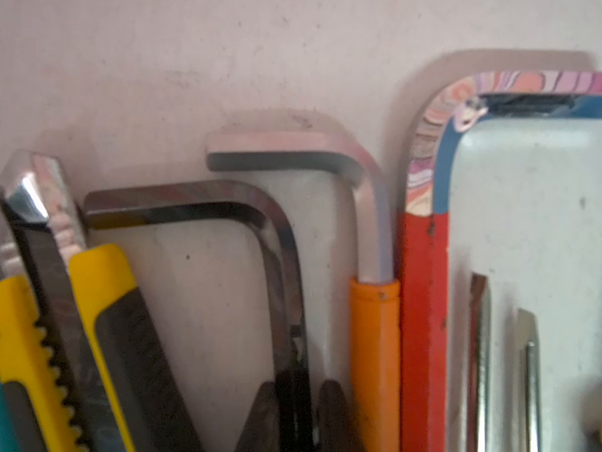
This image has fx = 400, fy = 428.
- depth of the orange-sleeved hex key located at <375, 356>
Give it in m.
= 0.094
- Let me check the distance from the orange-sleeved hex key located at <375, 356> to the yellow-and-black utility knife located at <100, 325>. Give it in m.
= 0.059
- how far is it the dark steel hex key located at <189, 197> to the point at <91, 14>
Give it in m.
= 0.045
- Say the depth of the dark steel hex key located at <189, 197>. Give it in m.
= 0.087
- I'm wondering how far the point at <238, 311> is from the point at <45, 4>. Give it in m.
= 0.079
- Depth of the yellow-and-black utility knife located at <100, 325> from the viewer in m?
= 0.083
- Measure the point at <405, 433> to the point at <336, 332>, straight line. Give it in m.
= 0.026
